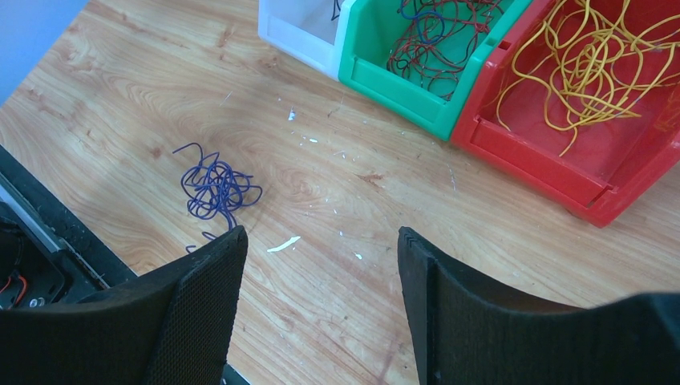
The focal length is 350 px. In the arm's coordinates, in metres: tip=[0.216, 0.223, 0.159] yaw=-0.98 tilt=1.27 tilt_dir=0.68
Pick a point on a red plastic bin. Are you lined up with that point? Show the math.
Red plastic bin: pixel (624, 152)
Going straight down, the gripper lands at: (380, 281)
Offset right in the picture ≈ 0.191 m
Offset up in the picture ≈ 0.086 m
Picture right, in the arm's axes = (cos(yaw), sin(yaw)) = (cos(-0.98), sin(-0.98)) = (0.557, -0.830)
Picture up, in the arm's axes = (-sin(yaw), cos(yaw)) = (0.830, 0.557)
Move = offset right × picture right + offset up × picture up = 0.191 × (0.557, -0.830) + 0.086 × (0.830, 0.557) = (0.178, -0.111) m
Goal = tip + move = (0.216, 0.223) + (0.178, -0.111) = (0.394, 0.112) m
Length of the move = √(0.178² + (-0.111)²) = 0.210 m
Lined up (within 0.02 m)? 0.210 ≥ 0.02, so no
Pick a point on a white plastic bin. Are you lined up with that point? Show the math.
White plastic bin: pixel (315, 38)
Going straight down, the gripper lands at: (380, 281)
Offset right in the picture ≈ -0.043 m
Offset up in the picture ≈ 0.223 m
Picture right, in the arm's axes = (cos(yaw), sin(yaw)) = (cos(-0.98), sin(-0.98)) = (0.557, -0.830)
Picture up, in the arm's axes = (-sin(yaw), cos(yaw)) = (0.830, 0.557)
Move = offset right × picture right + offset up × picture up = -0.043 × (0.557, -0.830) + 0.223 × (0.830, 0.557) = (0.161, 0.160) m
Goal = tip + move = (0.216, 0.223) + (0.161, 0.160) = (0.377, 0.383) m
Length of the move = √(0.161² + 0.160²) = 0.227 m
Lined up (within 0.02 m)? 0.227 ≥ 0.02, so no
